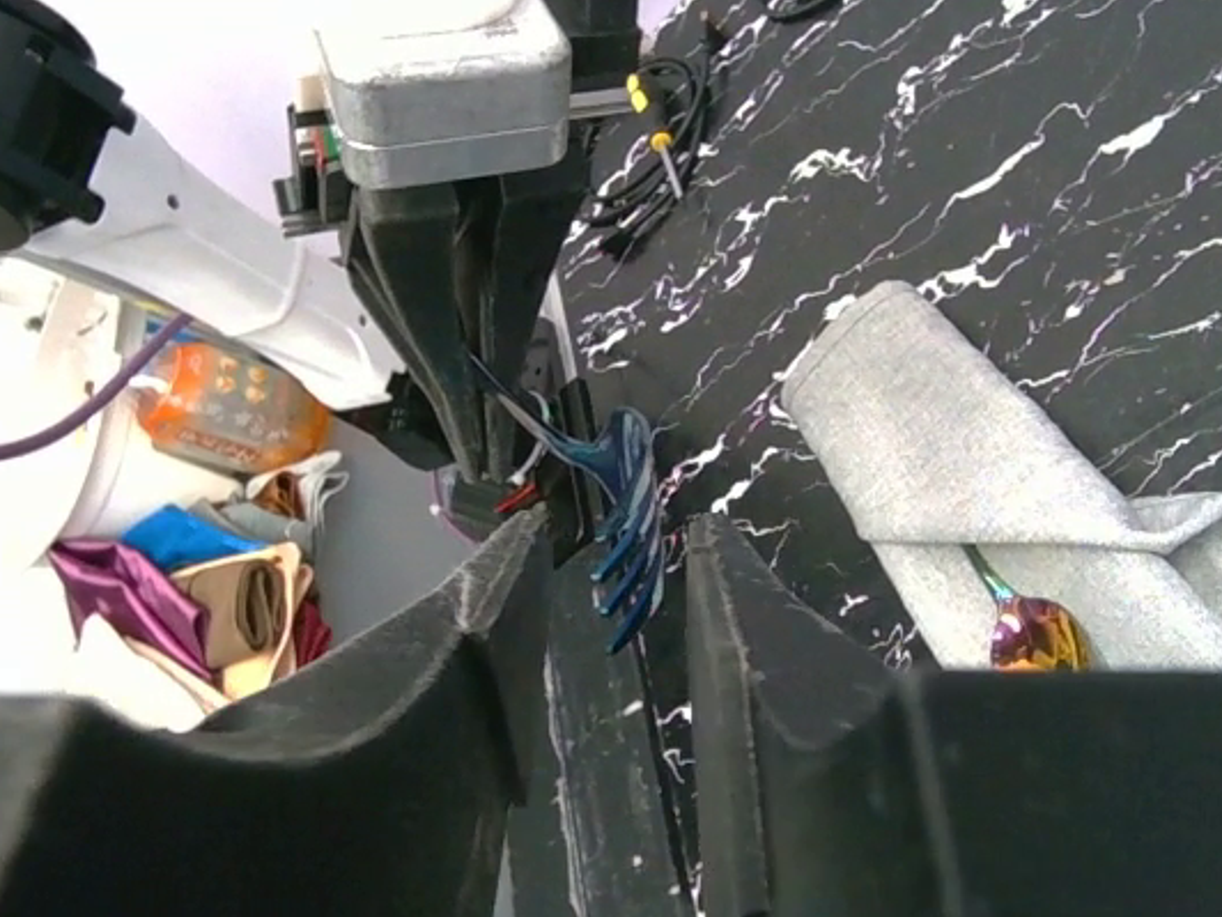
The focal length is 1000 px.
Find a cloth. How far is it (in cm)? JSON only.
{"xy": [118, 591], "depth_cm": 86.9}
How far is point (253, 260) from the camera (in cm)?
48.7
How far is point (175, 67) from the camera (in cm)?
71.9
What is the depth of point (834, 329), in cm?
48.5
